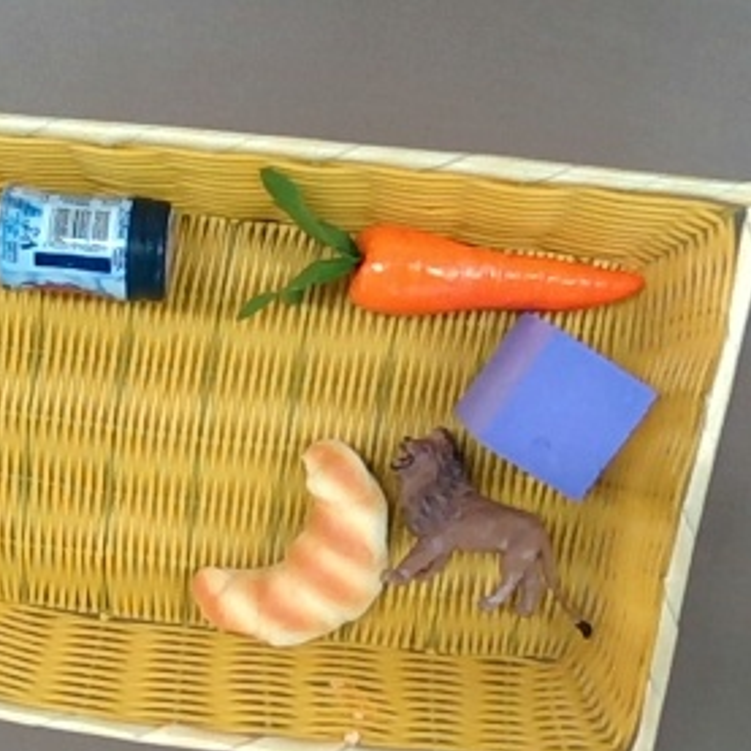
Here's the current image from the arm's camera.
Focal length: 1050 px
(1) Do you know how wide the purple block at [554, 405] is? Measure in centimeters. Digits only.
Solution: 7.6
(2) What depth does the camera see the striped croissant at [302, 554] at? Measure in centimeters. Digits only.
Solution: 52.9
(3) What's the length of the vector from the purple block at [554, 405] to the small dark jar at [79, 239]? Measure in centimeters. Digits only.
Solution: 22.5
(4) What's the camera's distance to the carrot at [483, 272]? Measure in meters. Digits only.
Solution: 0.489
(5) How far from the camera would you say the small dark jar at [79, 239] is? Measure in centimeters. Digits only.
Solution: 46.8
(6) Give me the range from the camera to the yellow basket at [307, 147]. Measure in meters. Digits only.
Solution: 0.440
